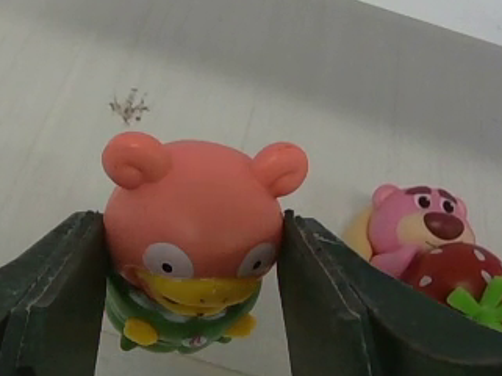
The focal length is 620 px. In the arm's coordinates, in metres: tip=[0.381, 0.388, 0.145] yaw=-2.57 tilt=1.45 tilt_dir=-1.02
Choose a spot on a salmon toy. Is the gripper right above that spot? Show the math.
Salmon toy: at (191, 215)
Where the gripper would land: (185, 204)
Gap right in the picture ≈ -0.001 m
Gap up in the picture ≈ -0.012 m
Picture right, in the arm's axes = (cos(yaw), sin(yaw)) = (cos(-2.57), sin(-2.57)) = (-0.841, -0.541)
Picture up, in the arm's axes = (-sin(yaw), cos(yaw)) = (0.541, -0.841)
Move = gap right × picture right + gap up × picture up = -0.001 × (-0.841, -0.541) + (-0.012) × (0.541, -0.841) = (-0.006, 0.011) m
Goal = tip + move = (0.381, 0.388) + (-0.006, 0.011) = (0.375, 0.399) m
Distance to move = √((-0.006)² + 0.011²) = 0.013 m
Lined up (within 0.02 m)? 0.013 < 0.02, so yes
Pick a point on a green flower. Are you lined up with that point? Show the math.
Green flower: at (490, 312)
Where the gripper would land: (185, 204)
Gap right in the picture ≈ 0.090 m
Gap up in the picture ≈ -0.016 m
Picture right, in the arm's axes = (cos(yaw), sin(yaw)) = (cos(-2.57), sin(-2.57)) = (-0.841, -0.541)
Picture up, in the arm's axes = (-sin(yaw), cos(yaw)) = (0.541, -0.841)
Move = gap right × picture right + gap up × picture up = 0.090 × (-0.841, -0.541) + (-0.016) × (0.541, -0.841) = (-0.084, -0.035) m
Goal = tip + move = (0.381, 0.388) + (-0.084, -0.035) = (0.297, 0.353) m
Distance to move = √((-0.084)² + (-0.035)²) = 0.091 m
Lined up (within 0.02 m)? 0.091 ≥ 0.02, so no
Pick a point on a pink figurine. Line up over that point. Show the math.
Pink figurine: at (410, 221)
Where the gripper would land: (185, 204)
Gap right in the picture ≈ 0.081 m
Gap up in the picture ≈ 0.019 m (measured in the arm's xy plane; from this camera angle, the point appears below the landing spot)
Picture right, in the arm's axes = (cos(yaw), sin(yaw)) = (cos(-2.57), sin(-2.57)) = (-0.841, -0.541)
Picture up, in the arm's axes = (-sin(yaw), cos(yaw)) = (0.541, -0.841)
Move = gap right × picture right + gap up × picture up = 0.081 × (-0.841, -0.541) + 0.019 × (0.541, -0.841) = (-0.058, -0.060) m
Goal = tip + move = (0.381, 0.388) + (-0.058, -0.060) = (0.323, 0.328) m
Distance to move = √((-0.058)² + (-0.060)²) = 0.083 m
Already lined up (within 0.02 m)? 0.083 ≥ 0.02, so no
